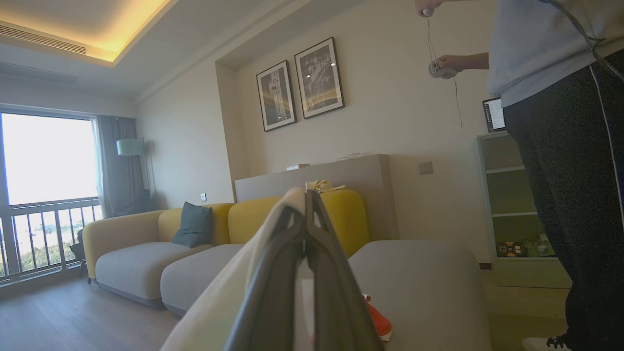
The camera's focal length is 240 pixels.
For the seat at (424, 273) and point (496, 266), which is farther from the camera? point (496, 266)
depth from camera for point (68, 250) 8.3 feet
Looking at this photo, what's the depth of point (406, 168)? 5.4 feet
